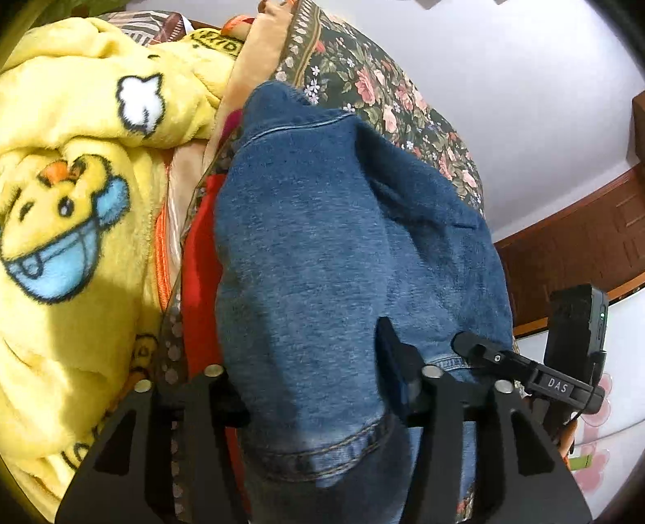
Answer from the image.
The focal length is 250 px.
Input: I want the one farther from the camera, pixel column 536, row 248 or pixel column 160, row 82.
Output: pixel column 536, row 248
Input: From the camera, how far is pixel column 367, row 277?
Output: approximately 9.2 centimeters
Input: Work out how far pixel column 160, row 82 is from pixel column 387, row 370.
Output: approximately 20.5 centimeters
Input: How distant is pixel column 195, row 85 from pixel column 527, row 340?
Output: approximately 164.7 centimeters
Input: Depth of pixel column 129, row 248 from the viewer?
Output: approximately 9.8 centimeters
